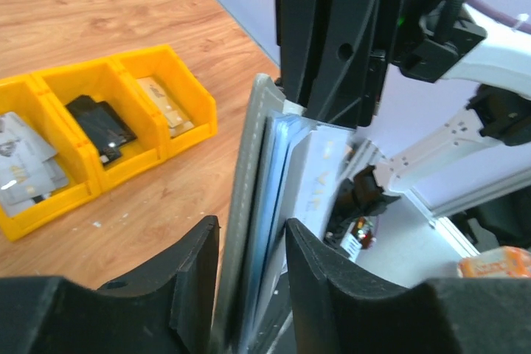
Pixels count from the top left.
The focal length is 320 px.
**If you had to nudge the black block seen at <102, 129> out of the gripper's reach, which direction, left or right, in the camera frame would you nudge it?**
left

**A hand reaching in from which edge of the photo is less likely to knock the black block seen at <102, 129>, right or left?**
right

